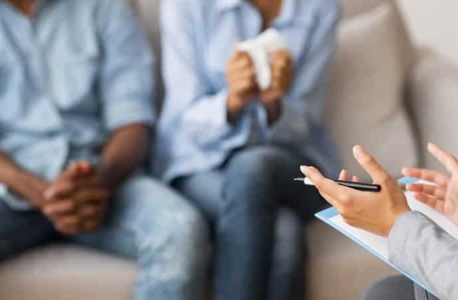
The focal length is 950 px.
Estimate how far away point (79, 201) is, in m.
2.223
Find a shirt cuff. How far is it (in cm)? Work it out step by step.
Pixel: (402, 235)
Endpoints: (390, 261), (415, 211)
Span in the image = √((415 − 390)² + (261 − 211)²) = 56 px
Physical span ≈ 8.8 cm
Distance from the camera = focal length × physical span ÷ span in the image = 950 × 8.8 ÷ 56 = 149.3 cm
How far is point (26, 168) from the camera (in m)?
2.336
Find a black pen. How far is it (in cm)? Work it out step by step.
Pixel: (347, 185)
Endpoints: (294, 179), (381, 189)
Span in the image = √((381 − 294)² + (189 − 179)²) = 88 px
Physical span ≈ 13.9 cm
Distance from the camera = focal length × physical span ÷ span in the image = 950 × 13.9 ÷ 88 = 150.1 cm
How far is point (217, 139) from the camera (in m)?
2.368
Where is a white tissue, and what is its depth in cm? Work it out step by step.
Pixel: (263, 53)
Endpoints: (259, 88), (267, 29)
Span in the image = √((267 − 259)² + (88 − 29)²) = 60 px
Physical span ≈ 13.9 cm
Distance from the camera = focal length × physical span ÷ span in the image = 950 × 13.9 ÷ 60 = 220.1 cm
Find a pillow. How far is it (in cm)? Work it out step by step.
Pixel: (371, 93)
Endpoints: (367, 13), (367, 178)
Span in the image = 178 − 13 = 165 px
Physical span ≈ 45.4 cm
Distance from the camera = focal length × physical span ÷ span in the image = 950 × 45.4 ÷ 165 = 261.4 cm
